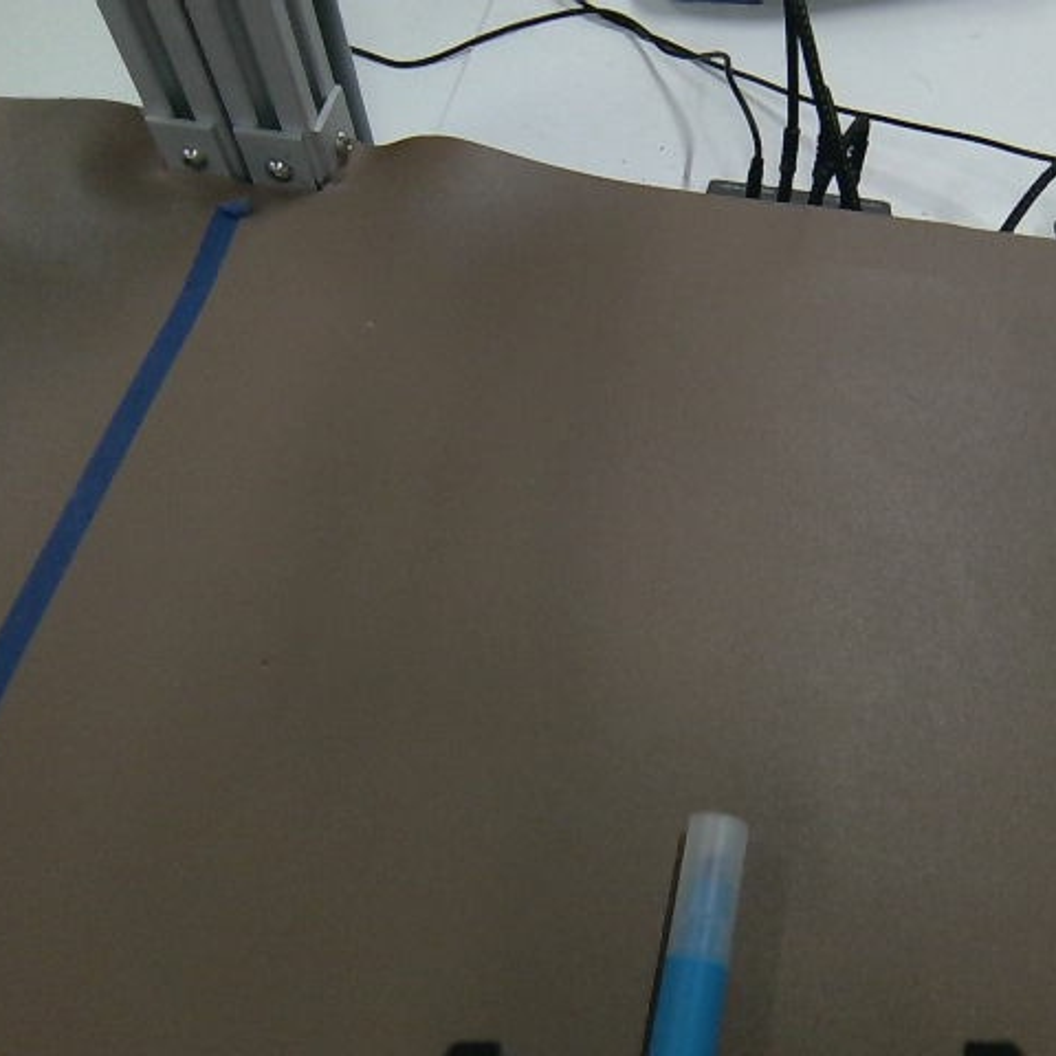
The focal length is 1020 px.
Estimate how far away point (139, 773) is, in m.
0.28
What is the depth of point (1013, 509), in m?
0.32
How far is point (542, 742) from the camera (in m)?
0.28
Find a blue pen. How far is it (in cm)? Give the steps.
Pixel: (707, 856)
Opposite edges: (670, 932), (731, 941)
Size in the image = √((731 - 670)² + (941 - 932)²) = 62 px
Real size ≈ 1.5 cm
Depth = focal length · real size / size in the image = 1020 · 1.5 / 62 = 24.7 cm
